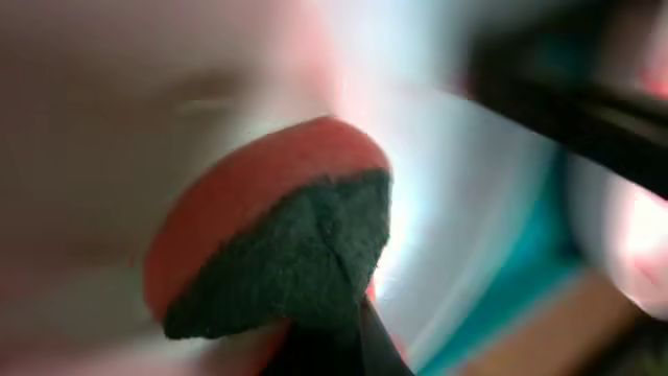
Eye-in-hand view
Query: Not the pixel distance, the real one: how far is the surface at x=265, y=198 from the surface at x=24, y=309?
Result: The distance is about 0.054 m.
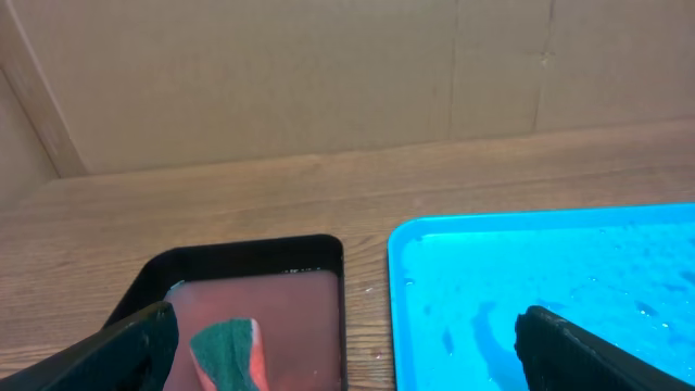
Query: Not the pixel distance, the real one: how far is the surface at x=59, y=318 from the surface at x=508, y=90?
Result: The distance is about 0.652 m.
